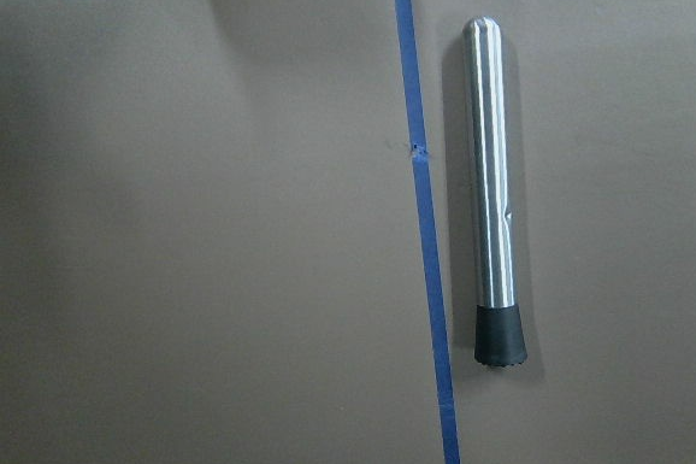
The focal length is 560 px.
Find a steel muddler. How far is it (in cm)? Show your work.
Pixel: (490, 183)
Opposite edges: (490, 18), (501, 366)
Apparent size = √((501 - 490)² + (366 - 18)²) = 348 px
Physical size ≈ 20.6 cm
Distance from the camera = focal length · physical size / apparent size = 560 · 20.6 / 348 = 33.1 cm
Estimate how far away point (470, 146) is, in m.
0.34
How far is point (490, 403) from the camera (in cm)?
36.4
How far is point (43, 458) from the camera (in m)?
0.36
